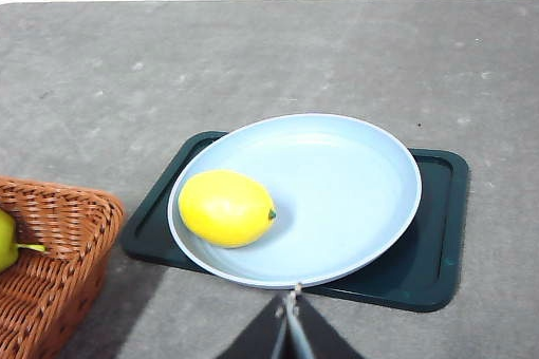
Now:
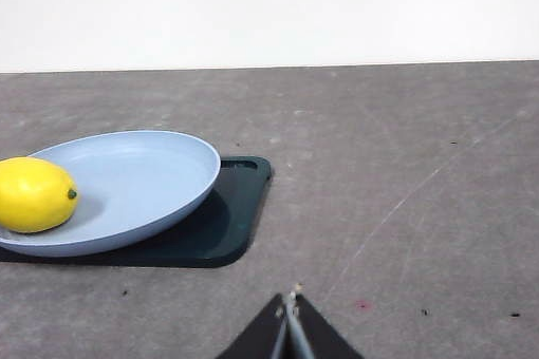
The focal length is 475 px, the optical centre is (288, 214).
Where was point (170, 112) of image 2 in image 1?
[333, 69]
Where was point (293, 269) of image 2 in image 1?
[516, 328]
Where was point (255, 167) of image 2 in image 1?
[449, 168]
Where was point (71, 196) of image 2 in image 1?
[270, 217]
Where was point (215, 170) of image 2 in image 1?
[415, 188]
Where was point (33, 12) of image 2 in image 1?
out of view
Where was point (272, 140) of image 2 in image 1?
[460, 121]
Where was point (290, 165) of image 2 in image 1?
[488, 163]
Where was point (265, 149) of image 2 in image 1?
[454, 134]
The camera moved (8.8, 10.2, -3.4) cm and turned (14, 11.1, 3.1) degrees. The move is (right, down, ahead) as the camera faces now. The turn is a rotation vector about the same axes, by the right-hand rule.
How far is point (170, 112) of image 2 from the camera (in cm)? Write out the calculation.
In image 1: (333, 69)
Lens distortion: small
Corrected for the turn = (333, 69) rotated by (-14, -11.1, -3.1) degrees = (236, 190)
Disparity in y = 190 - 112 = 78 px
Pixels from centre = 190 - 214 = -24 px
Depth = (focal length * move down - pixels from centre * move ahead) / disparity = (475 * 10.2 - (-24) * (-3.4)) / 78 = (4845 - 81.6) / 78 = 4763.4 / 78 = 61.1 cm
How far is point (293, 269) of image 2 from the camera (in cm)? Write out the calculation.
In image 1: (516, 328)
Lens distortion: small
Corrected for the turn = (516, 328) rotated by (-14, -11.1, -3.1) degrees = (434, 437)
Disparity in y = 437 - 269 = 168 px
Pixels from centre = 437 - 214 = 223 px
Depth = (focal length * move down - pixels from centre * move ahead) / disparity = (475 * 10.2 - 223 * (-3.4)) / 168 = (4845 - (-758.2)) / 168 = 5603.2 / 168 = 33.4 cm
